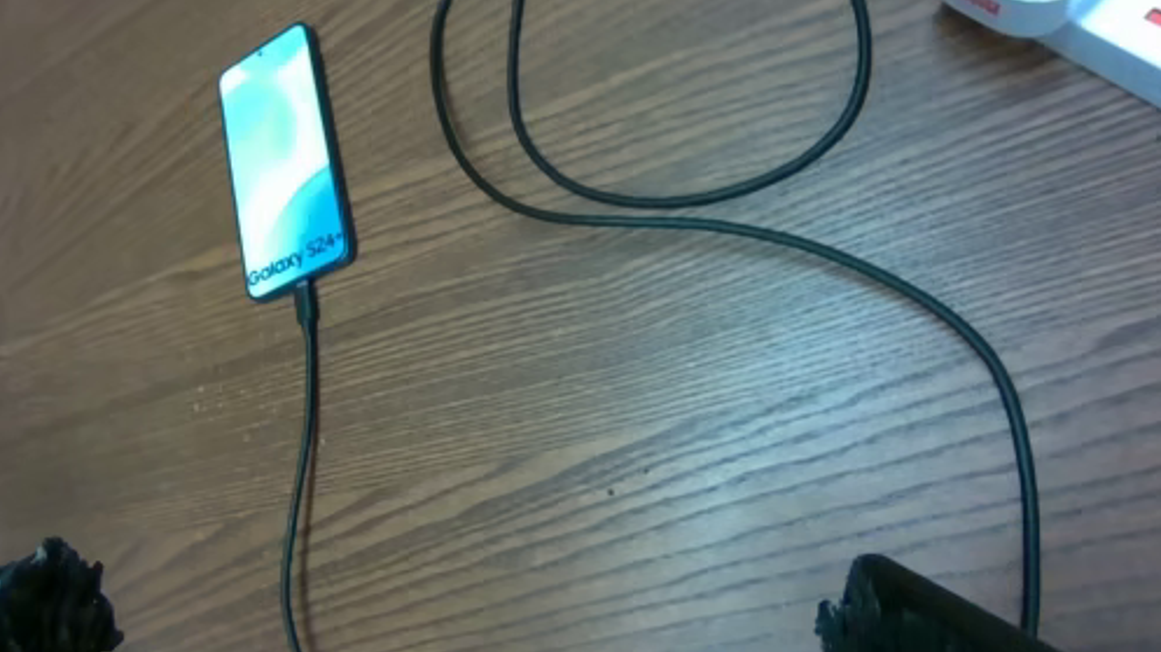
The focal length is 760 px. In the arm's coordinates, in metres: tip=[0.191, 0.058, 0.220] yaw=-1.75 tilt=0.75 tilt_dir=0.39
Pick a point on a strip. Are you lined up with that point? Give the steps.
Strip: at (1159, 17)
Where the gripper would land if it went straight down: (743, 499)
Gap right in the image ≈ 0.141 m
Gap up in the image ≈ 0.156 m
Image right, in the arm's axes = (cos(yaw), sin(yaw)) = (cos(-1.75), sin(-1.75)) = (-0.178, -0.984)
Image up, in the arm's axes = (-sin(yaw), cos(yaw)) = (0.984, -0.178)
Move = gap right · image right + gap up · image up = 0.141 · (-0.178, -0.984) + 0.156 · (0.984, -0.178) = (0.128, -0.167) m
Goal = tip + move = (0.191, 0.058) + (0.128, -0.167) = (0.319, -0.109) m
Length of the move = √(0.128² + (-0.167)²) = 0.210 m
Lined up (within 0.02 m)? 0.210 ≥ 0.02, so no
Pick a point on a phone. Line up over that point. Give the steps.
Phone: at (286, 162)
Where the gripper would land if it went straight down: (743, 499)
Gap right in the image ≈ -0.242 m
Gap up in the image ≈ 0.183 m
Image right, in the arm's axes = (cos(yaw), sin(yaw)) = (cos(-1.75), sin(-1.75)) = (-0.178, -0.984)
Image up, in the arm's axes = (-sin(yaw), cos(yaw)) = (0.984, -0.178)
Move = gap right · image right + gap up · image up = -0.242 · (-0.178, -0.984) + 0.183 · (0.984, -0.178) = (0.223, 0.206) m
Goal = tip + move = (0.191, 0.058) + (0.223, 0.206) = (0.414, 0.264) m
Length of the move = √(0.223² + 0.206²) = 0.304 m
Lined up already (within 0.02 m)? 0.304 ≥ 0.02, so no
